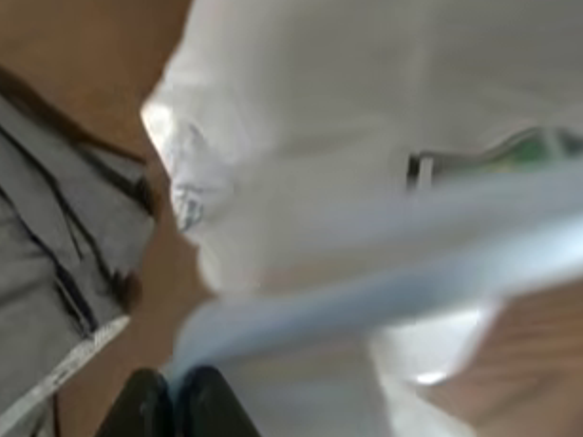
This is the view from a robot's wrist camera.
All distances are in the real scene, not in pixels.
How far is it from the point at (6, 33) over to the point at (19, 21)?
Around 0.014 m.

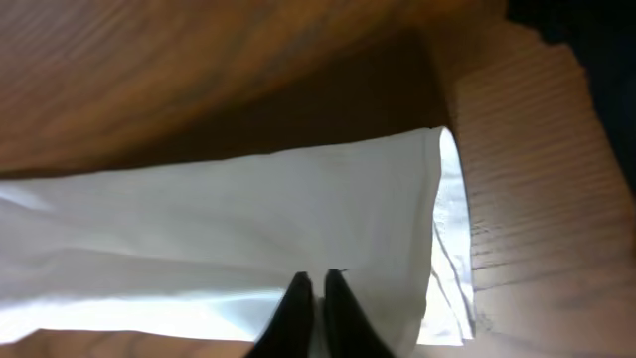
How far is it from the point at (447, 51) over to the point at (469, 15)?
Around 0.017 m.

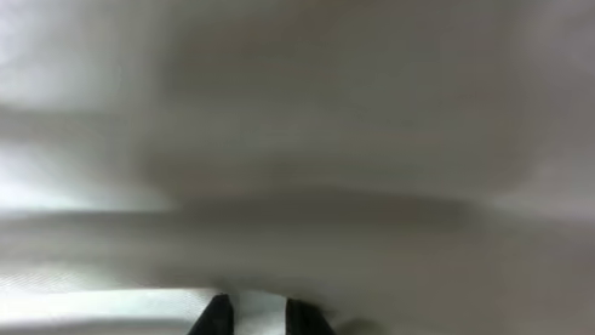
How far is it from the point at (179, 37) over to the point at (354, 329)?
Around 0.073 m.

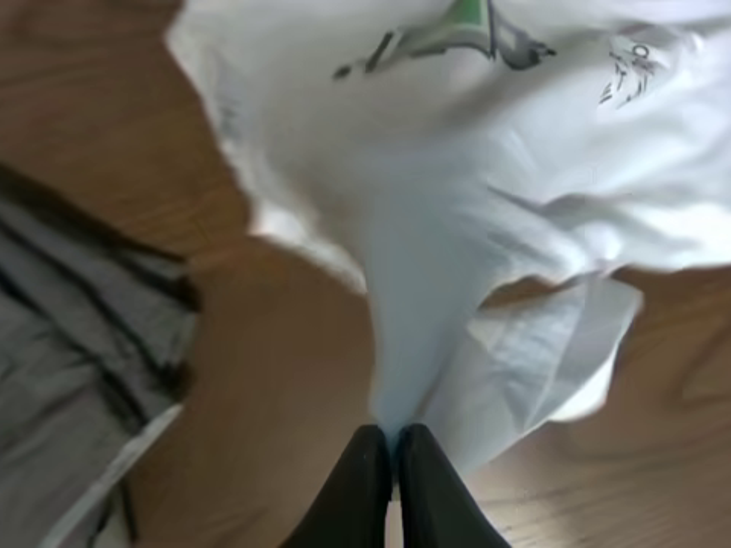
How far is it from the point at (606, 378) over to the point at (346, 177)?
Around 0.249 m.

